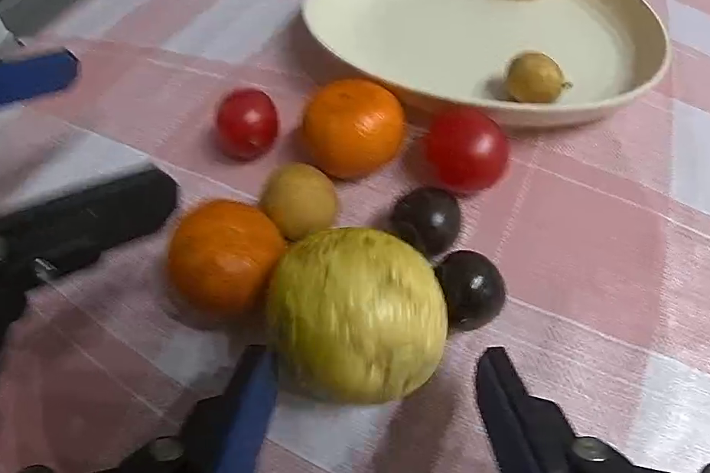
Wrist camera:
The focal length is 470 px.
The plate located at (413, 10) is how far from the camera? about 25.1 cm
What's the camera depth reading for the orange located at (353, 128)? about 16.3 cm
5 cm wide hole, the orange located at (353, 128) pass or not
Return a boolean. true
